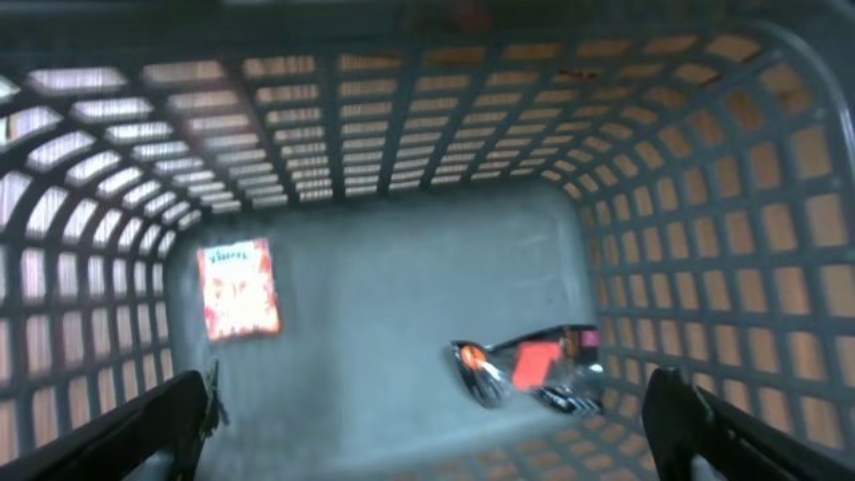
In a mirrored copy of this image, which would be further right, the red packet near (241, 289) or the shiny dark-and-red wrapper?
Answer: The red packet
Would moving the gripper right in the camera's view bring it closer to the red packet near (241, 289)?
Answer: No
To grab the shiny dark-and-red wrapper, should the gripper head left or right in the camera's view?
Answer: Right
Sweeping your gaze up the frame from its lower edge, which would you notice first, the red packet near (241, 289) or the shiny dark-and-red wrapper?
Answer: The shiny dark-and-red wrapper
If a horizontal line swept down the image from its top edge, which would it touch first, the red packet near (241, 289) or the shiny dark-and-red wrapper?
Answer: The red packet
